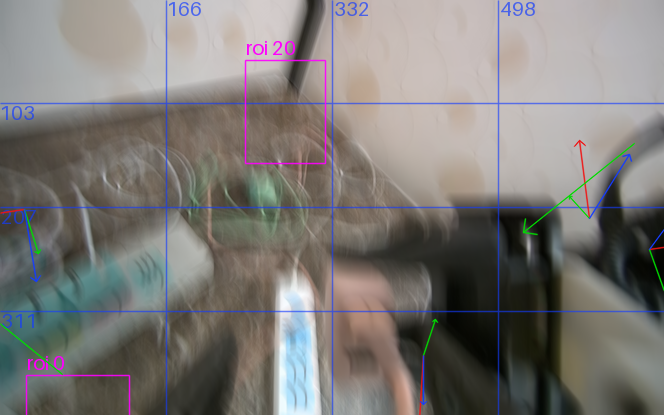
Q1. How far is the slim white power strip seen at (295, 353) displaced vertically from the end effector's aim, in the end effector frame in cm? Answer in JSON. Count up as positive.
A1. {"up_cm": -19.1}

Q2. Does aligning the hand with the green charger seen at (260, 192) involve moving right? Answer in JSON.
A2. {"value": false}

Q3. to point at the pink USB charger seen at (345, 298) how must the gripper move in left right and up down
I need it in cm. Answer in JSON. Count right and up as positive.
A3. {"right_cm": 0.8, "up_cm": 1.3}

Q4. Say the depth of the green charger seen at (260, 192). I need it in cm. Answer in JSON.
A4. {"value_cm": 39.7}

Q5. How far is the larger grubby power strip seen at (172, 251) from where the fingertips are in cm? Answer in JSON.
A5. {"value_cm": 27.8}

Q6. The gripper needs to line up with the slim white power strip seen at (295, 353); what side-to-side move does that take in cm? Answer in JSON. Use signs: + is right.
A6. {"right_cm": -3.9}

